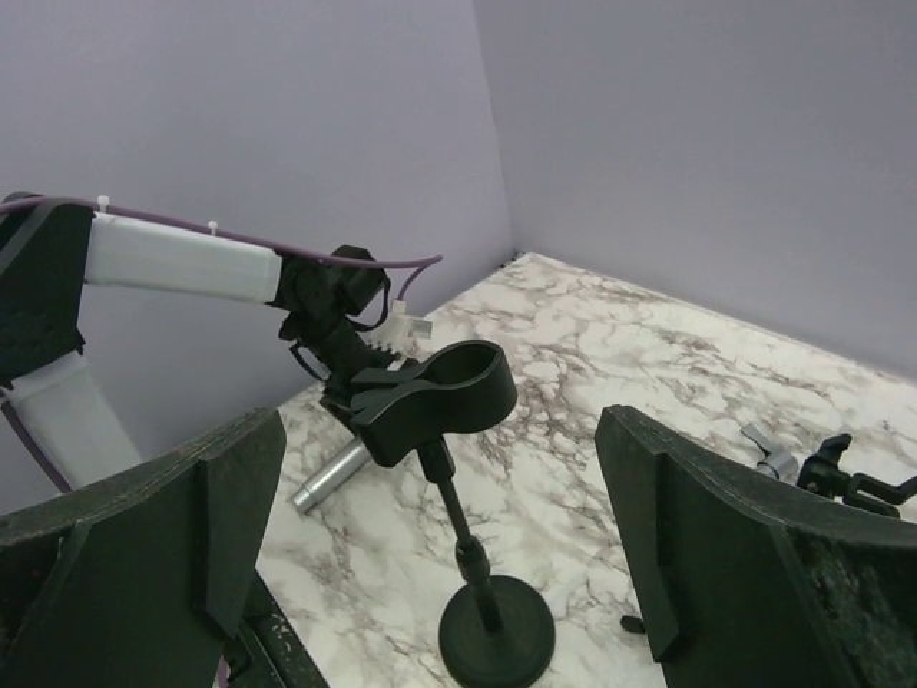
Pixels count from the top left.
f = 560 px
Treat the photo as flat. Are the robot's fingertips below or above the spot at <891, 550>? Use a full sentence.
In the photo, the robot's fingertips are above the spot at <891, 550>.
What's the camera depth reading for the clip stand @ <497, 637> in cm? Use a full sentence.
Looking through the camera, the clip stand @ <497, 637> is about 51.4 cm away.
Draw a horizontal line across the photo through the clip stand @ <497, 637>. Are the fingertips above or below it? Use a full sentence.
In the photo, the fingertips are above the clip stand @ <497, 637>.
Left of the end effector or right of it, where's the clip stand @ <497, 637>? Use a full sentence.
To reach the clip stand @ <497, 637>, the hand has to go right.
